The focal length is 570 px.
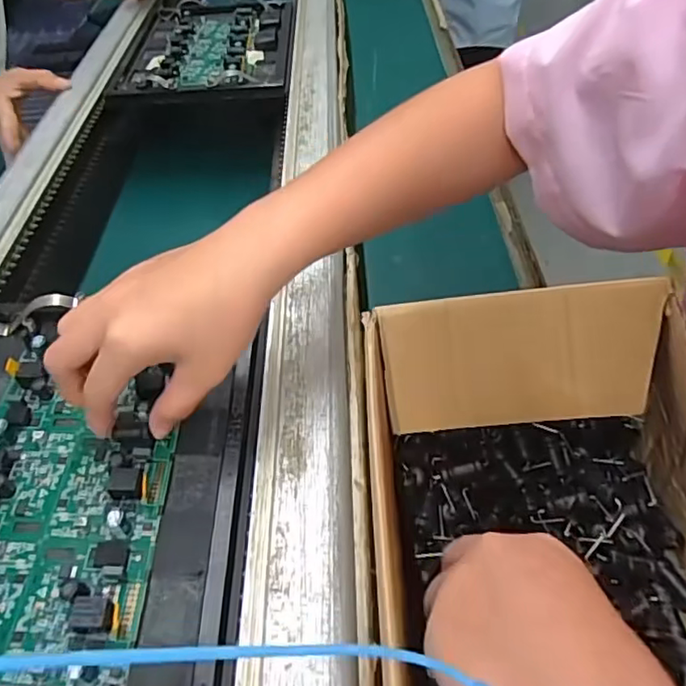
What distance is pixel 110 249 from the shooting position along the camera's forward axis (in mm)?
641

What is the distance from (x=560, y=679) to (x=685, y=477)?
0.483 feet

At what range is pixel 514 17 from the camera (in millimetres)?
1080

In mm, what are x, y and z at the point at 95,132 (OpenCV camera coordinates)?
(-267, -225, 568)

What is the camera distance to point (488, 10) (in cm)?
104.6

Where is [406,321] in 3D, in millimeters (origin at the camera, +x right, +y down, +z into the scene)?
(30, -12, 287)

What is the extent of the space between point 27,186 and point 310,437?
34.3cm

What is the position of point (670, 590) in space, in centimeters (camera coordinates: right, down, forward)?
(15.4, 11.4, 31.2)

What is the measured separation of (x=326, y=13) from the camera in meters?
0.67

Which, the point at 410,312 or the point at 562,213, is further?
the point at 562,213

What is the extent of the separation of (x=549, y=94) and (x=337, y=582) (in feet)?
0.84

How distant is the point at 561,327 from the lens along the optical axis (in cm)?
28.7

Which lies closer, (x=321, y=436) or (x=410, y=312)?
(x=410, y=312)

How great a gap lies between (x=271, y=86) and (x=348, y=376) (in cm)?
36.5

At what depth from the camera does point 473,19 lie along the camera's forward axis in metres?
1.04

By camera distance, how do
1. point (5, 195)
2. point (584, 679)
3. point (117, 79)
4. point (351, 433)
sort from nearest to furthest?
point (584, 679), point (351, 433), point (5, 195), point (117, 79)

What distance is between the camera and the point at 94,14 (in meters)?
0.93

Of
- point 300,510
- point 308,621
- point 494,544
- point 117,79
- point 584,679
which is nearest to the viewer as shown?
point 584,679

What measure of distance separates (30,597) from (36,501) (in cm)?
4.9

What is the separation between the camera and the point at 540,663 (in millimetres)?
201

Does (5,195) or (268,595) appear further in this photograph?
(5,195)

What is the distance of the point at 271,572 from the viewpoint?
0.937ft
